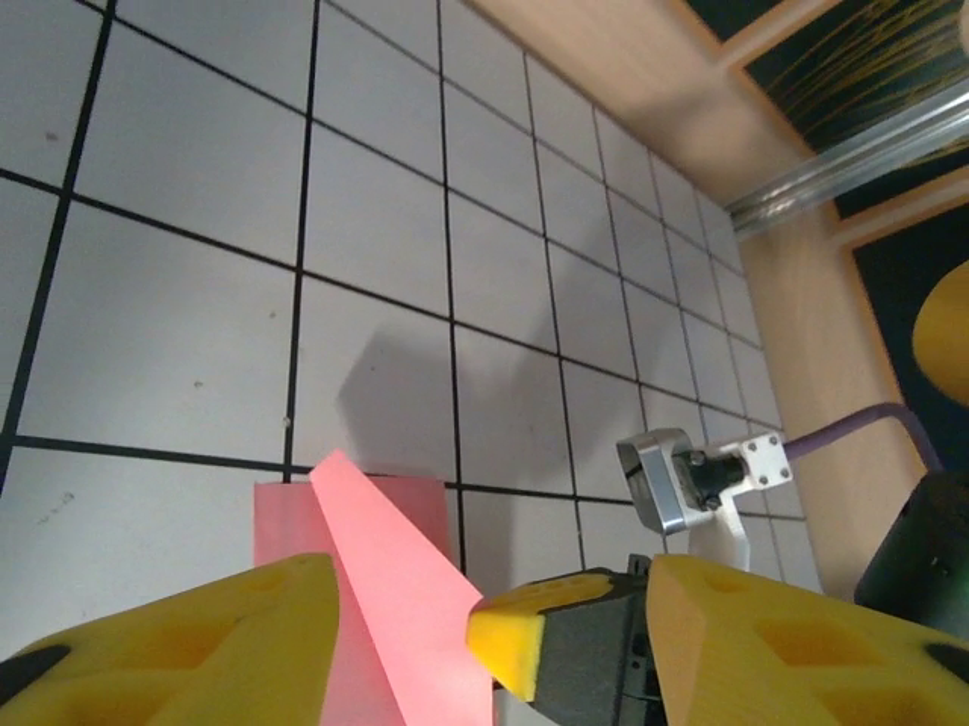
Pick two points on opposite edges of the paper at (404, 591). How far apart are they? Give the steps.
True size ≈ 4.8 cm
Endpoints: (361, 609), (458, 571)
Apparent size = √((458 − 361)² + (609 − 571)²) = 104 px
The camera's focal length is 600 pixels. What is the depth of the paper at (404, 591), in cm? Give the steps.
Depth = focal length × true size ÷ apparent size = 600 × 4.8 ÷ 104 = 27.7 cm
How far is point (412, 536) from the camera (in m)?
0.258
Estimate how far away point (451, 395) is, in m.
0.344
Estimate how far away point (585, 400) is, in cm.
43.2
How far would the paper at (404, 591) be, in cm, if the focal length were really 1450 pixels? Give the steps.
Depth = focal length × true size ÷ apparent size = 1450 × 4.8 ÷ 104 = 66.9 cm
